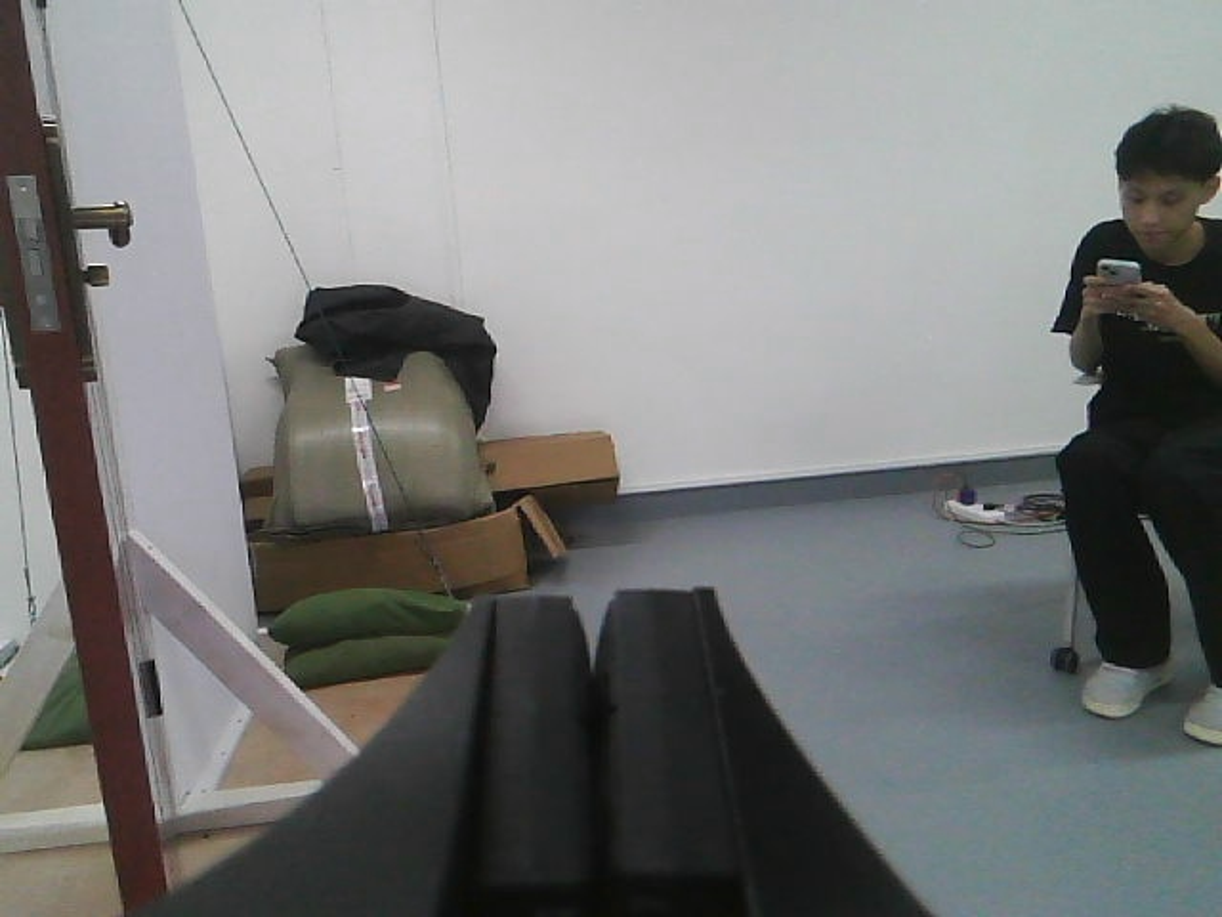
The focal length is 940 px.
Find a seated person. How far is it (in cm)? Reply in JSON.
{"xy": [1146, 383], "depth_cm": 190.5}
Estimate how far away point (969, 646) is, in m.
2.274
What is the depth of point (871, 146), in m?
3.236
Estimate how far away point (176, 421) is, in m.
1.910
